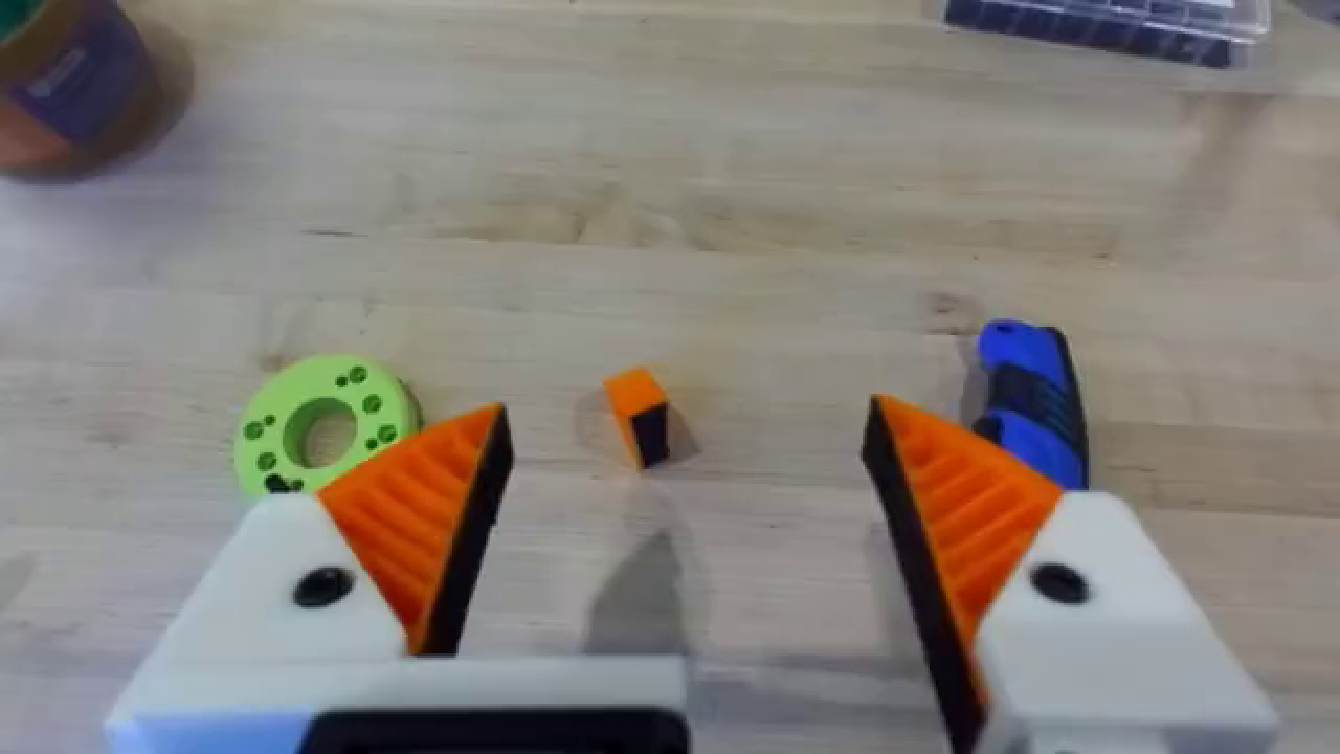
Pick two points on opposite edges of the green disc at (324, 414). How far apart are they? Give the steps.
Actual size ≈ 8.9 cm
Edge pixels: (235, 469), (391, 375)
Apparent size = √((391 - 235)² + (469 - 375)²) = 182 px
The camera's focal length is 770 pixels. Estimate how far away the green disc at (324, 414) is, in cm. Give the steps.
Depth = focal length · actual size / apparent size = 770 · 8.9 / 182 = 37.7 cm
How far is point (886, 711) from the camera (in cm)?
36.5
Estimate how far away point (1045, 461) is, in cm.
37.3
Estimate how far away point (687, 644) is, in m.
0.377
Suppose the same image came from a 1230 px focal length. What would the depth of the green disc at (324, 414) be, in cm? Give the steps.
Depth = focal length · actual size / apparent size = 1230 · 8.9 / 182 = 60.1 cm
